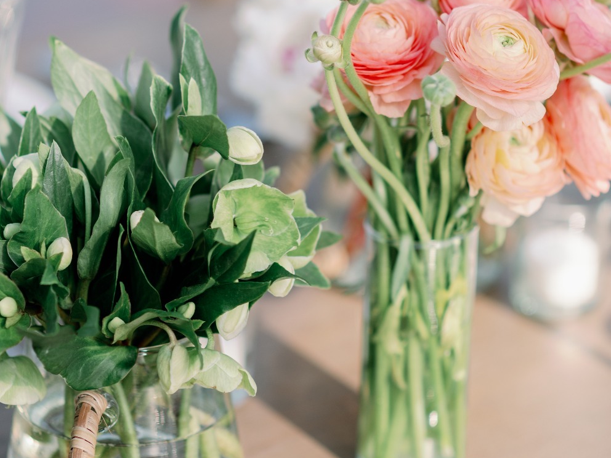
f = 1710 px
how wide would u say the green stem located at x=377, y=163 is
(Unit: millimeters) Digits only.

5

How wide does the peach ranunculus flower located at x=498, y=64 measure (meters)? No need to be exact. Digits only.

0.07

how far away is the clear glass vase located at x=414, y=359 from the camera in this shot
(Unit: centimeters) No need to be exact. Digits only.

98

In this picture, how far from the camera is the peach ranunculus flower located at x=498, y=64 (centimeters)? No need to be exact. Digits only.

84

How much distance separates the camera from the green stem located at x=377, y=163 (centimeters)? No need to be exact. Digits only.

93

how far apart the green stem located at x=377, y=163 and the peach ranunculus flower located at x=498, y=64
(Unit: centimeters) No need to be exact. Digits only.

11

